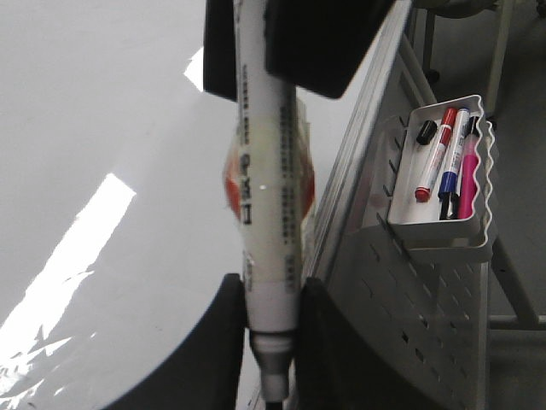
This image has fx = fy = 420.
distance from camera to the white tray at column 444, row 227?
Its depth is about 43 cm.
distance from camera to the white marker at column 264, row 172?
Its depth is about 11 cm.
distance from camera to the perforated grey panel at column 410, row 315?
Its depth is about 47 cm.
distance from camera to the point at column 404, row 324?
Its depth is about 45 cm.
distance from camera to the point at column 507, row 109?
Its depth is about 157 cm.
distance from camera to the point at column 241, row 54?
Its depth is about 11 cm.
